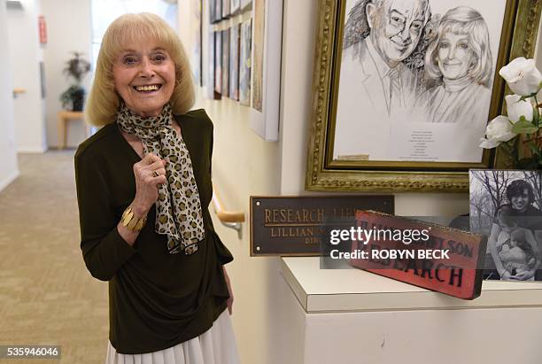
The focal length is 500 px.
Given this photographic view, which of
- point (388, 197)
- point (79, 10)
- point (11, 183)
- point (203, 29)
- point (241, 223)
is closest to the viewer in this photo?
point (388, 197)

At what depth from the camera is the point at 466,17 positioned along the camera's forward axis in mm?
1412

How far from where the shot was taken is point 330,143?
55.6 inches

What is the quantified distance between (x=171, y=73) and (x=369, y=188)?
2.11 ft

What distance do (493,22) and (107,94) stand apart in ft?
3.57

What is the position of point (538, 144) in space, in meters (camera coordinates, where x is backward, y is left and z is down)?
(-1.45, -0.77, -0.11)

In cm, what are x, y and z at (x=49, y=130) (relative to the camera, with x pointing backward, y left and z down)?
(-980, 431, -100)

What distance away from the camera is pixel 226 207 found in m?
2.75

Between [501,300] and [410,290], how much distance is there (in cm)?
25

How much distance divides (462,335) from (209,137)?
2.93 ft

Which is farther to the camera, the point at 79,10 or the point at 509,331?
the point at 79,10

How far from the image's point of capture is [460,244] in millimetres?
1231

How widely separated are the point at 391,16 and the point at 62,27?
31.1 ft

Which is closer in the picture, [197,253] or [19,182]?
[197,253]

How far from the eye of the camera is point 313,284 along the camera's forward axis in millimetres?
1257

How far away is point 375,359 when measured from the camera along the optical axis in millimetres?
1282

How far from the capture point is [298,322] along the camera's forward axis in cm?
128

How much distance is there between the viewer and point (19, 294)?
3557 mm

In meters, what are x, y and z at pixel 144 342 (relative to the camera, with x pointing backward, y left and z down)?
(-1.38, 0.34, 0.44)

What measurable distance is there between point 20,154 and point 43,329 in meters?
6.93

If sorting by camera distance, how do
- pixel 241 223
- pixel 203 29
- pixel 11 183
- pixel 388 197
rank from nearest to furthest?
pixel 388 197 → pixel 241 223 → pixel 203 29 → pixel 11 183

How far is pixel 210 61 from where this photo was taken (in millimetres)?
3012
